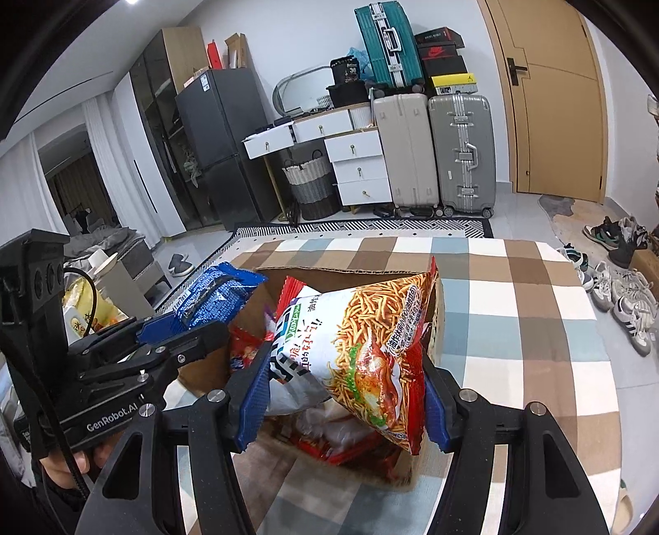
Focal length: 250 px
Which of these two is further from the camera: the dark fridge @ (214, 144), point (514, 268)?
dark fridge @ (214, 144)

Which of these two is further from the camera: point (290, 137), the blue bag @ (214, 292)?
point (290, 137)

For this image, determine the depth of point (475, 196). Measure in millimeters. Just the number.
1590

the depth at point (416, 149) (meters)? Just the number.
1.555

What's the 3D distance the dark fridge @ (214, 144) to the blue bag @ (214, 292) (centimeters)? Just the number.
248.8

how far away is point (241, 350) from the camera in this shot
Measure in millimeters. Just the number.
252

